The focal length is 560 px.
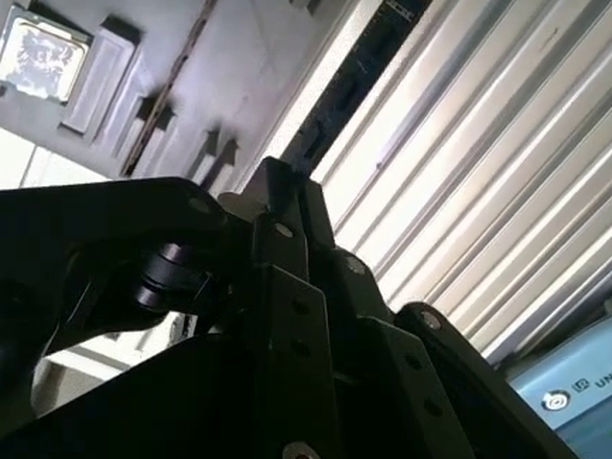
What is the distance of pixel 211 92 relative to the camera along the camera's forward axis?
0.855 ft

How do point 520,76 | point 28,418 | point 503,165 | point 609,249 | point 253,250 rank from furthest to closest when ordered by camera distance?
point 609,249 → point 503,165 → point 520,76 → point 253,250 → point 28,418

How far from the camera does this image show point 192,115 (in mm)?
266

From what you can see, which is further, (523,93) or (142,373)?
(523,93)

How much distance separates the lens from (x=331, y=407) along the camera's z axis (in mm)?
74

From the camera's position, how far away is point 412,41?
0.869 feet

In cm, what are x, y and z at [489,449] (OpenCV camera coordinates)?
(3.1, 3.7, 9.8)

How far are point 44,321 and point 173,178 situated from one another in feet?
0.161

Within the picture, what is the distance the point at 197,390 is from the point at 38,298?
0.97 inches

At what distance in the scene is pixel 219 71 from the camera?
0.256 meters

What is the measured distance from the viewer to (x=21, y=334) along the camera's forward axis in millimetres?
66

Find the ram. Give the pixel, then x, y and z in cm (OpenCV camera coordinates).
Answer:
[356, 74], at (1.3, -3.9, 14.1)

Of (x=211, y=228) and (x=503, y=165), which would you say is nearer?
(x=211, y=228)

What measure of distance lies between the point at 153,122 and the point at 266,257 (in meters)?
0.165

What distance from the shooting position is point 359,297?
113 millimetres

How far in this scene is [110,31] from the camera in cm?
23.4

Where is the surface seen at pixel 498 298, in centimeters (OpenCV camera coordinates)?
(11.7, 4.2, 35.3)

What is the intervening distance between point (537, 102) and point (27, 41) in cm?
24.4
